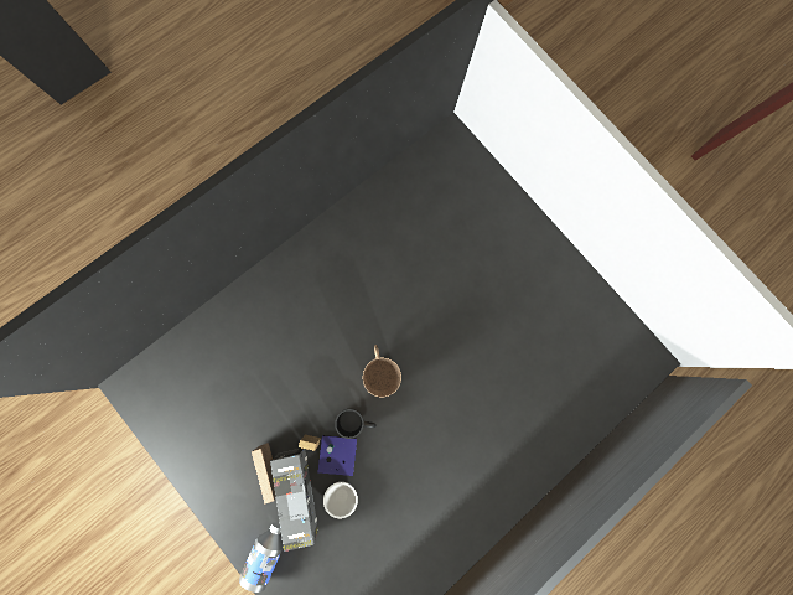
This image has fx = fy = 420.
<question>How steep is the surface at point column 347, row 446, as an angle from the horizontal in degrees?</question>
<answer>0</answer>
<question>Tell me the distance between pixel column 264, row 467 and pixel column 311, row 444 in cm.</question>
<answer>12.6</answer>
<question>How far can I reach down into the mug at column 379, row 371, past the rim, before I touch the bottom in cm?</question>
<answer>10.1</answer>
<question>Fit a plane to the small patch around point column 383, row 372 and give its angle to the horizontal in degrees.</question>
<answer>0</answer>
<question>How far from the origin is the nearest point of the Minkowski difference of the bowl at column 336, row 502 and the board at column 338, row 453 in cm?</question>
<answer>1.8</answer>
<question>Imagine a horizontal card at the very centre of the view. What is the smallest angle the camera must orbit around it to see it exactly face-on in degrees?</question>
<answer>9</answer>
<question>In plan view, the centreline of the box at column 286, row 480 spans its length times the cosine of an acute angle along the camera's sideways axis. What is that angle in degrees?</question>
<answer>79</answer>
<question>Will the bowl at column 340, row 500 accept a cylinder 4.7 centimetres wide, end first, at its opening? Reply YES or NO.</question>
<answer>YES</answer>
